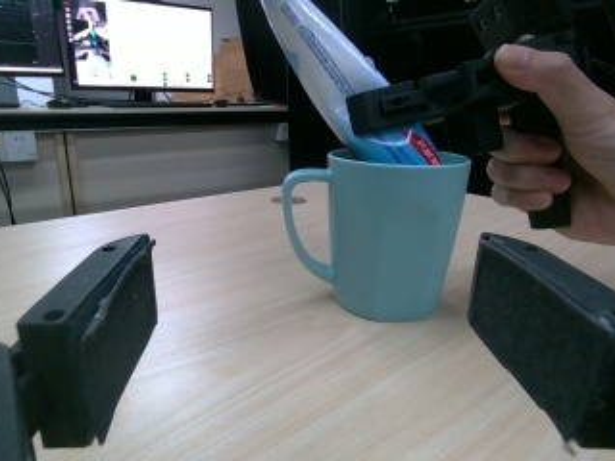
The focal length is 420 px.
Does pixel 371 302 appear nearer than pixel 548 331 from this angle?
No

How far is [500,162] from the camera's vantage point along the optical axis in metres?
0.28

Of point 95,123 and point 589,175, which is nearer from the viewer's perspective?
point 589,175

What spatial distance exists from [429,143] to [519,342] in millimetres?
191

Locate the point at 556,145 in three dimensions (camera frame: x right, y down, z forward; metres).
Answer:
(0.142, -0.049, 0.251)

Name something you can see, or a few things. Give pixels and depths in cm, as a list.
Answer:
- tube (325, 58): 26.0 cm

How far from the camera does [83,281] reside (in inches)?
2.76

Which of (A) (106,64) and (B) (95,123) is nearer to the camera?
(B) (95,123)

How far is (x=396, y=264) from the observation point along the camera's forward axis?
25.6cm

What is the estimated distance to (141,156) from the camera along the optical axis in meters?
1.46

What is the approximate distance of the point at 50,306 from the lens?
0.06 meters

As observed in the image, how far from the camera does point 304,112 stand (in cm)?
146.9

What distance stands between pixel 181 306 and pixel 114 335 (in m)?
0.21

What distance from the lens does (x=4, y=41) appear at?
134.9 centimetres

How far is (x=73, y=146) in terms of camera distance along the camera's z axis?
1300mm

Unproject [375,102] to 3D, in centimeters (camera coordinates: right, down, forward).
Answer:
(3.9, -7.5, 25.0)

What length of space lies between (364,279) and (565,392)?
191 mm

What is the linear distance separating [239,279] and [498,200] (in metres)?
0.19
